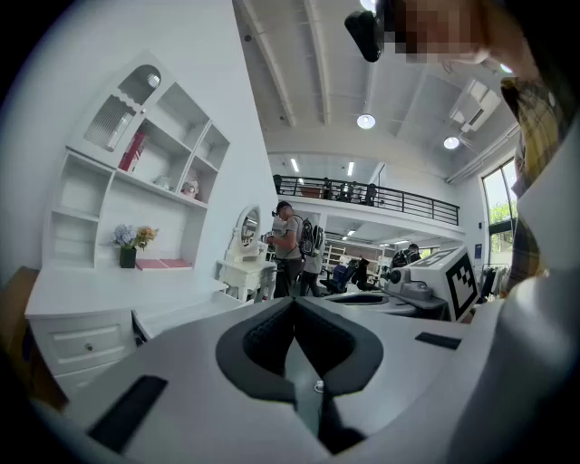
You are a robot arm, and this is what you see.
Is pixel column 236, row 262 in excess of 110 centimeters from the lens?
yes
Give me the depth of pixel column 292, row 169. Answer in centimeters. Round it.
about 575 centimeters
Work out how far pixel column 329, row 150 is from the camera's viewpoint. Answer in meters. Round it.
about 4.49 meters
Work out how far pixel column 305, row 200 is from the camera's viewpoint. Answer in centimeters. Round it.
about 422 centimeters
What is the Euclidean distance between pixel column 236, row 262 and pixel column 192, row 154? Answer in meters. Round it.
about 1.23 meters
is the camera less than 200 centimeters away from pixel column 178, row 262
yes
